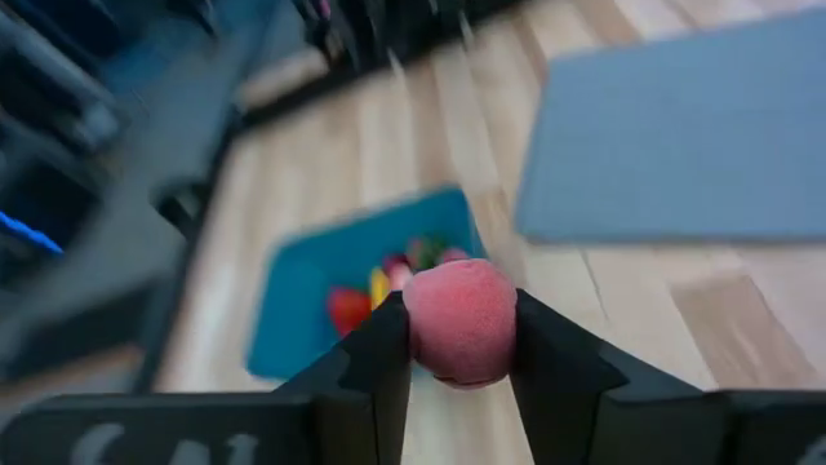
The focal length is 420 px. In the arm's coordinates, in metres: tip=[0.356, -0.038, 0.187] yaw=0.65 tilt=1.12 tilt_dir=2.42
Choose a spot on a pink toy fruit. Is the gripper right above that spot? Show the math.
Pink toy fruit: at (461, 322)
Where the gripper would land: (456, 309)
Gap right in the picture ≈ 0.005 m
Gap up in the picture ≈ -0.013 m
Picture right, in the arm's axes = (cos(yaw), sin(yaw)) = (cos(0.65), sin(0.65)) = (0.796, 0.605)
Picture up, in the arm's axes = (-sin(yaw), cos(yaw)) = (-0.605, 0.796)
Move = gap right * picture right + gap up * picture up = 0.005 * (0.796, 0.605) + (-0.013) * (-0.605, 0.796) = (0.012, -0.007) m
Target = tip + move = (0.356, -0.038) + (0.012, -0.007) = (0.368, -0.045) m
Distance to move = sqrt(0.012^2 + (-0.007)^2) = 0.014 m
Lined up (within 0.02 m)? 0.014 < 0.02, so yes
